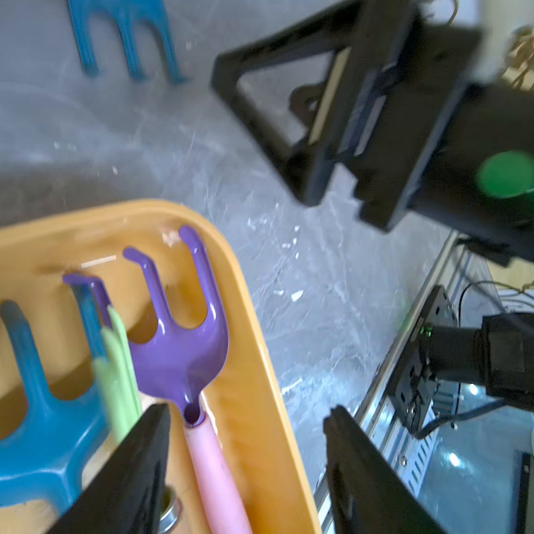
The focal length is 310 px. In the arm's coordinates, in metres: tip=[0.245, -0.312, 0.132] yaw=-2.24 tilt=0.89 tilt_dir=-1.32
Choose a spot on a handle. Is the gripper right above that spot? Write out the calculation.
Handle: pixel (225, 511)
Going straight down, the gripper lands at: (131, 373)
Offset right in the image ≈ 0.062 m
Offset up in the image ≈ -0.083 m
Image right, in the arm's axes = (cos(yaw), sin(yaw)) = (cos(-2.24), sin(-2.24)) = (-0.620, -0.784)
Image up, in the arm's axes = (-sin(yaw), cos(yaw)) = (0.784, -0.620)
Move = offset right · image right + offset up · image up = 0.062 · (-0.620, -0.784) + (-0.083) · (0.784, -0.620) = (-0.104, 0.003) m
Target = tip + move = (0.245, -0.312) + (-0.104, 0.003) = (0.141, -0.309) m
Length of the move = √((-0.104)² + 0.003²) = 0.104 m
Lined up (within 0.02 m)? 0.104 ≥ 0.02, so no
